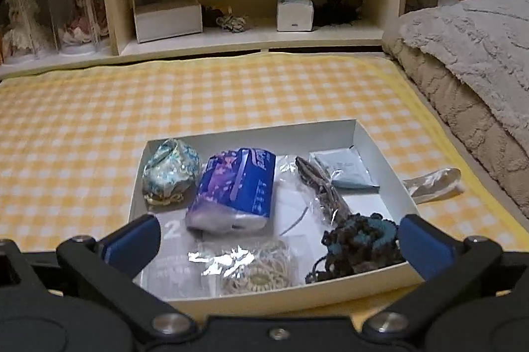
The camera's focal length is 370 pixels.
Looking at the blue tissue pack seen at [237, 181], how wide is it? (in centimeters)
8 cm
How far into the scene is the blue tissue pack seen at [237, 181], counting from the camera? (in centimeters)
41 cm
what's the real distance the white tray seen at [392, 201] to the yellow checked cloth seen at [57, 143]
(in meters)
0.54 m
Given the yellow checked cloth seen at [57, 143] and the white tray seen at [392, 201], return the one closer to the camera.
the white tray
